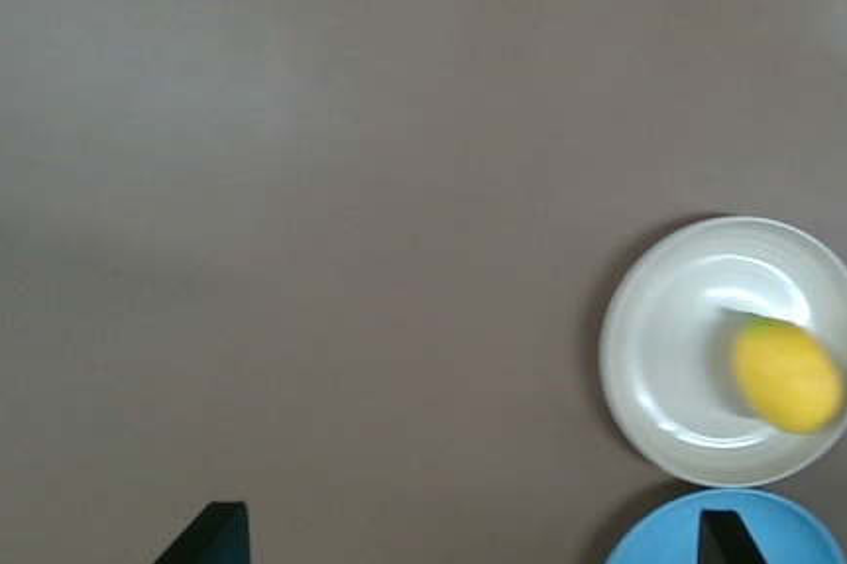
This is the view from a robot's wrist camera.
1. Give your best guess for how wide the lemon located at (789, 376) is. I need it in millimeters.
84
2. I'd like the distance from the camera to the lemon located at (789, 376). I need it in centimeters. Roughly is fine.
51
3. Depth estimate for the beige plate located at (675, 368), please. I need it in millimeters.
559
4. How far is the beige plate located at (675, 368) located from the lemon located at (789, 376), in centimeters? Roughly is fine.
8
